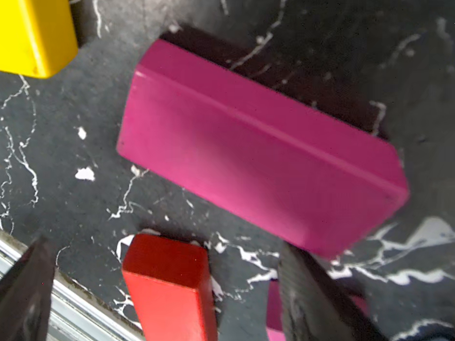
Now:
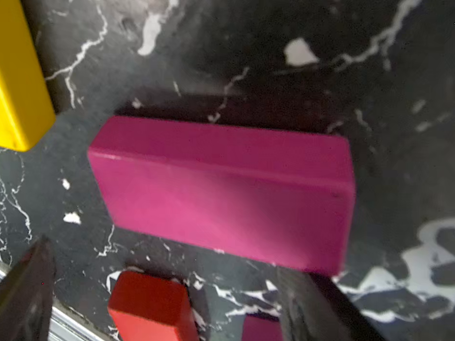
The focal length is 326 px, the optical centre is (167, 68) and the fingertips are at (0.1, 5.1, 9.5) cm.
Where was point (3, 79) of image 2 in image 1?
out of view
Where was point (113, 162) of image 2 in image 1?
[150, 84]
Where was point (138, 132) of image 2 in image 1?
[174, 61]
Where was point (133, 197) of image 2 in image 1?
[162, 140]
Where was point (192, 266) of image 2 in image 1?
[215, 225]
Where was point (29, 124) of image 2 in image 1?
[52, 48]
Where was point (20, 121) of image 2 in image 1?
[43, 42]
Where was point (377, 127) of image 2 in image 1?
out of view
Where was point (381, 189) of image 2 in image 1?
[453, 119]
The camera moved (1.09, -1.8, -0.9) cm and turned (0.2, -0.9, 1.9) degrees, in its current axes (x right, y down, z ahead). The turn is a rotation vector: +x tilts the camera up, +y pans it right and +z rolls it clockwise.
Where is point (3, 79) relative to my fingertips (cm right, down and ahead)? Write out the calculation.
Match in image 1: out of view, so can't triangulate
Estimated depth: about 8.1 cm
Right of the camera = (x - centre x) * depth / focal length = (3 - 167) * 8.1 / 326 = -4.1 cm
Down from the camera = (y - centre y) * depth / focal length = (79 - 68) * 8.1 / 326 = 0.3 cm
Offset = (right, down, depth) - fingertips = (-4.1, 0.3, 8.1) - (0.1, 5.1, 9.5) = (-4.2, -4.8, -1.4) cm
Is that point where the fingertips would close? no
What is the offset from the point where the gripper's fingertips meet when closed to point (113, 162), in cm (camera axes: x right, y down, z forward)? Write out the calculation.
Match in image 1: (150, 84)
Lens distortion: small
With the camera's turn undone = (150, 84) rotated by (-0.2, 0.9, -1.9) degrees = (156, 86)
Disparity in y = 86 - 162 = -76 px
Pixels from centre = 86 - 68 = 18 px
Depth = (focal length * move down - pixels from centre * move ahead) / disparity = (326 * (-1.8) - 18 * (-0.9)) / (-76) = (-586.8 - (-16.2)) / (-76) = -570.6 / (-76) = 7.5 cm
Right of the camera: about -1.2 cm
Down from the camera: about 2.0 cm
Offset = (right, down, depth) - fingertips = (-1.2, 2.0, 7.5) - (0.1, 5.1, 9.5) = (-1.3, -3.1, -2.0) cm
Is that point where the fingertips would close? no
